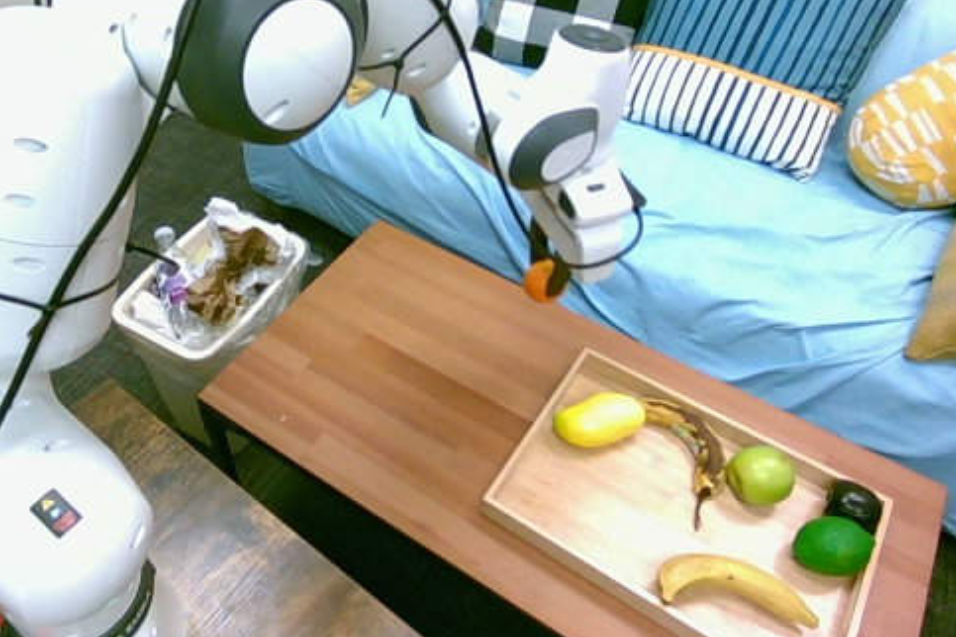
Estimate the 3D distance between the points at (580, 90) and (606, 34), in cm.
7.3
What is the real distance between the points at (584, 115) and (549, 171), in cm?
6.4
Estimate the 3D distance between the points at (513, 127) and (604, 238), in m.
0.185
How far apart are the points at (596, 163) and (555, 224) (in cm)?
10.5
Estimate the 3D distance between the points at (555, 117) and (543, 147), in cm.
3.1
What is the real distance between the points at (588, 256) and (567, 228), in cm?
5.2
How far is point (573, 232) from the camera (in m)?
0.899
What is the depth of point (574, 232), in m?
0.897
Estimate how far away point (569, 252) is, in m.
0.918
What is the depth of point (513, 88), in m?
0.784
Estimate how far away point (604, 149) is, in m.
0.847
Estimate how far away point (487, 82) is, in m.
0.794
